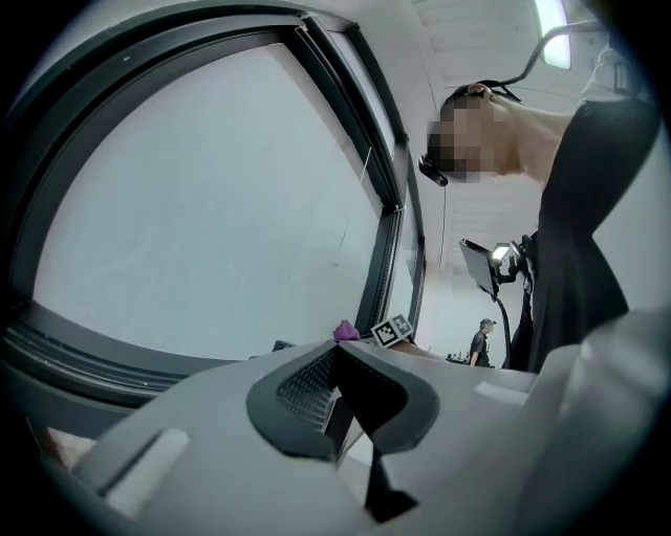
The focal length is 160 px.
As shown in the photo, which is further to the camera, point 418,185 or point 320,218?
point 418,185

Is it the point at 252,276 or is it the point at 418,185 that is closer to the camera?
the point at 252,276

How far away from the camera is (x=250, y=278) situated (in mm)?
263

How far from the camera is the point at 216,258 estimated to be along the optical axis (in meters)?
0.210

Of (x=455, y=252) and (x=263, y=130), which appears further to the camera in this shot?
(x=455, y=252)

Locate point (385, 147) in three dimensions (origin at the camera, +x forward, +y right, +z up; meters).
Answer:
(0.485, 0.179, 0.440)

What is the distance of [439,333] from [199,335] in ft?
10.923

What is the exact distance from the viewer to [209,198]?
7.42 inches

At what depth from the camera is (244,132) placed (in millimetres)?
207

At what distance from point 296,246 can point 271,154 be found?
201 mm

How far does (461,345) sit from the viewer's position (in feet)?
7.619

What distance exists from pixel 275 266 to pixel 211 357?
0.203m

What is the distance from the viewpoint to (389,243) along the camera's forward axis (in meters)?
0.717

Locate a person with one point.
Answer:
[484,341]

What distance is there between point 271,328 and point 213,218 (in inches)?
9.22

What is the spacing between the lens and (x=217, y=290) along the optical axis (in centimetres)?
21.5

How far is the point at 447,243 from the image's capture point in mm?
2183

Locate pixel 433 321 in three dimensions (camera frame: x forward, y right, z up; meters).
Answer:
(2.575, 1.798, -1.021)
